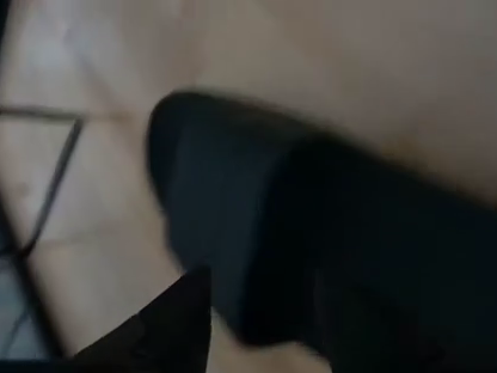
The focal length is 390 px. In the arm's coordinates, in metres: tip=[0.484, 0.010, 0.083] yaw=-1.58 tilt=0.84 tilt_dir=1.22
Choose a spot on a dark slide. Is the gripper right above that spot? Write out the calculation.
Dark slide: pixel (347, 263)
Spot straight below the gripper: (370, 256)
Offset right in the image ≈ -0.009 m
Offset up in the image ≈ -0.004 m
Image right, in the arm's axes = (cos(yaw), sin(yaw)) = (cos(-1.58), sin(-1.58)) = (-0.009, -1.000)
Image up, in the arm's axes = (-sin(yaw), cos(yaw)) = (1.000, -0.009)
Move = offset right × image right + offset up × image up = -0.009 × (-0.009, -1.000) + (-0.004) × (1.000, -0.009) = (-0.004, 0.009) m
New position = tip + move = (0.484, 0.010) + (-0.004, 0.009) = (0.480, 0.019) m
Distance to move = √((-0.004)² + 0.009²) = 0.010 m
Lined up (within 0.02 m)? 0.010 < 0.02, so yes
